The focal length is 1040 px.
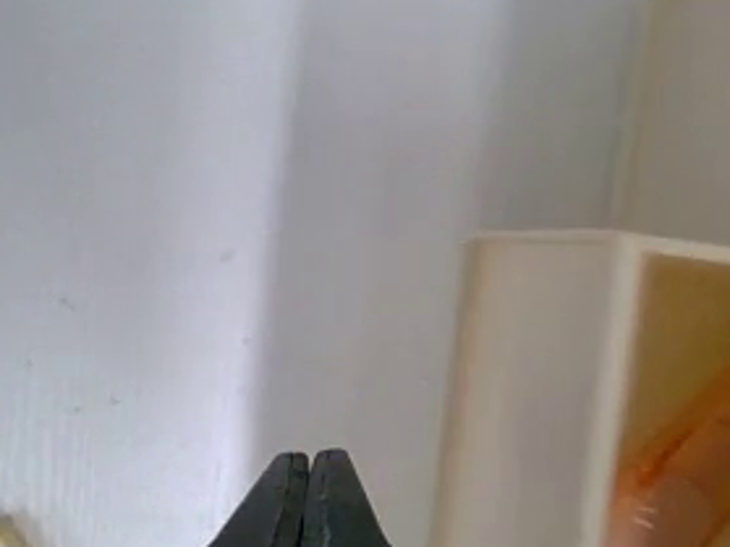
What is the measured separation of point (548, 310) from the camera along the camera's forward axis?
0.175m

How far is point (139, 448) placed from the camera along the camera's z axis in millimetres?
289

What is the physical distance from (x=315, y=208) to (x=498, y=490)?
0.421ft

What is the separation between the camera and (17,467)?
0.926 feet

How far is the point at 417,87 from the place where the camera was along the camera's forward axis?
30.0 cm

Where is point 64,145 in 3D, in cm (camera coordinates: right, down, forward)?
(-8.1, -3.4, 28.1)

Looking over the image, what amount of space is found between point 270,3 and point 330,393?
111 mm

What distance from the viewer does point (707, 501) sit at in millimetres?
218

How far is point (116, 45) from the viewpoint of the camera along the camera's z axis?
28.2 cm

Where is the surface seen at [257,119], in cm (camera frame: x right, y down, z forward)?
(-3.0, -4.3, 29.1)

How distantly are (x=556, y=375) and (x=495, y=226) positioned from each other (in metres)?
0.144

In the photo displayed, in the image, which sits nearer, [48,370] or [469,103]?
[48,370]

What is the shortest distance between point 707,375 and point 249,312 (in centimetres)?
12.6

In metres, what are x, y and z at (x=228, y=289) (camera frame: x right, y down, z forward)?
(-0.038, 0.005, 0.292)

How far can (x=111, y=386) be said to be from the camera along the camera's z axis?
11.28 inches

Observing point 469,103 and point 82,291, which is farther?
point 469,103

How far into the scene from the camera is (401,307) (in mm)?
303

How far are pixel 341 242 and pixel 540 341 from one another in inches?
5.07

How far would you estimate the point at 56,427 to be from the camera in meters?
0.284

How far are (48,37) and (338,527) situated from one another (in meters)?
0.208
